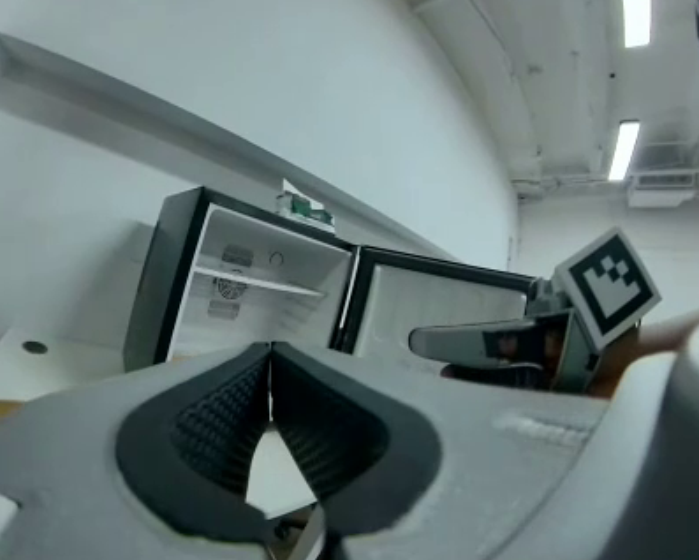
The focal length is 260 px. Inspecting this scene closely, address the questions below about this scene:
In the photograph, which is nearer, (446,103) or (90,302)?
(90,302)

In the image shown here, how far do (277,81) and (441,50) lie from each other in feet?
6.19

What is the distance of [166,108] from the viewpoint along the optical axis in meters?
0.49

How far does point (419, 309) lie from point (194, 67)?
849 mm

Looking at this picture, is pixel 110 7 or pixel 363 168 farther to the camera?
pixel 363 168

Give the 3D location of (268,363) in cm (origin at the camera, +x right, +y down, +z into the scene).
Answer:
(-3.1, 3.5, 10.7)

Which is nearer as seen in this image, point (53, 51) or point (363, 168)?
point (53, 51)

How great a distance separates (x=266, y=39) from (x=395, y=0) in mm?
1321

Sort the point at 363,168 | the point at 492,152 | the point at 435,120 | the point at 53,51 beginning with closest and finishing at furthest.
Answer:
the point at 53,51 → the point at 363,168 → the point at 435,120 → the point at 492,152

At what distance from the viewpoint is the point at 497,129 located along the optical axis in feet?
9.14

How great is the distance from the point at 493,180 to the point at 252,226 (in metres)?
3.23

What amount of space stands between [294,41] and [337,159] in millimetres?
482

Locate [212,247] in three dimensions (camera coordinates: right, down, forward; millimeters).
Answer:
(-336, -71, 596)

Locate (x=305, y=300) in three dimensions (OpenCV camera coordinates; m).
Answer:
(-0.117, 0.057, 0.728)

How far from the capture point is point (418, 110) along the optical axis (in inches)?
55.92

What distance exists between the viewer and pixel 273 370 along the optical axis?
0.353 feet

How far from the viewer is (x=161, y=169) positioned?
0.61m

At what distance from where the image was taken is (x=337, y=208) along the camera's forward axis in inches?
46.47

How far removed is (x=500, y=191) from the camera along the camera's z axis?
10.596 ft

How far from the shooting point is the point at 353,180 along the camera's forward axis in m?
1.03

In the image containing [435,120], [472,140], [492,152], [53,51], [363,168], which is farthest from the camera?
[492,152]

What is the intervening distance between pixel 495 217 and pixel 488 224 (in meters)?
0.37

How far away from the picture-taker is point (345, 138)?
96.8 centimetres
